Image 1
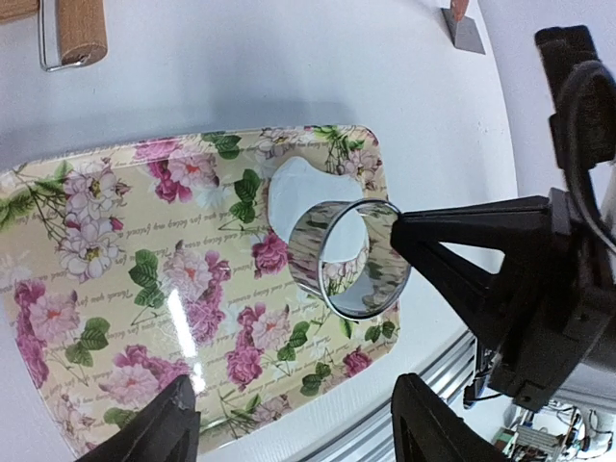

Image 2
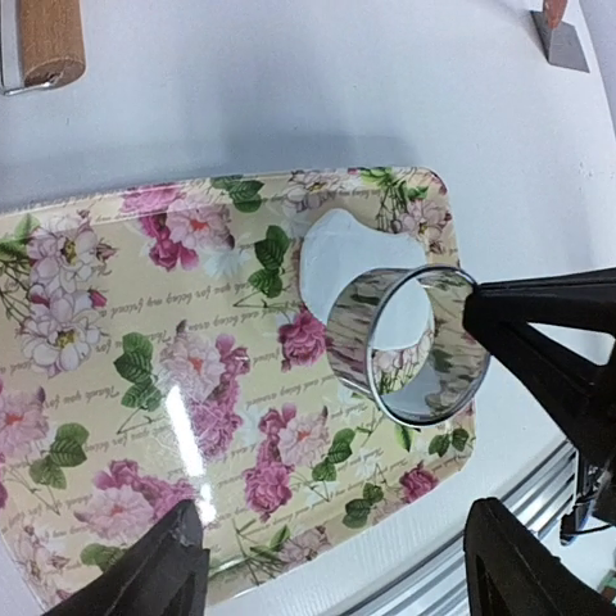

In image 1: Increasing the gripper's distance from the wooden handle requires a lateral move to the right.
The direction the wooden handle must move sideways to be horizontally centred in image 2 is right.
